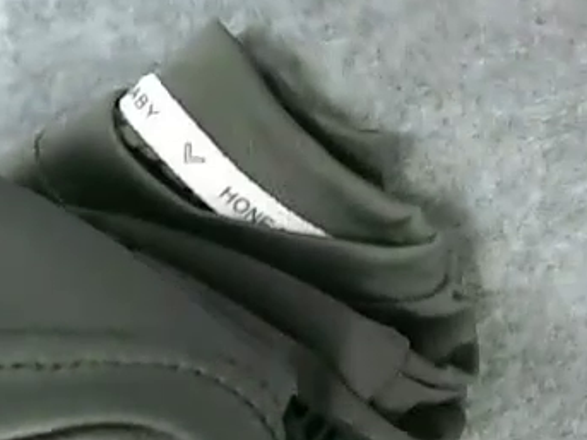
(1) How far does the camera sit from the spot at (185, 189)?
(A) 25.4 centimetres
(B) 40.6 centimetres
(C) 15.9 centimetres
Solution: (C) 15.9 centimetres
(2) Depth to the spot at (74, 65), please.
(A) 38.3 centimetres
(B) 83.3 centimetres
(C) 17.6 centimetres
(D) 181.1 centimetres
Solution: (C) 17.6 centimetres
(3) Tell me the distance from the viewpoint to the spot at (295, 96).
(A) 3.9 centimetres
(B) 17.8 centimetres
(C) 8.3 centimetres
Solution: (B) 17.8 centimetres
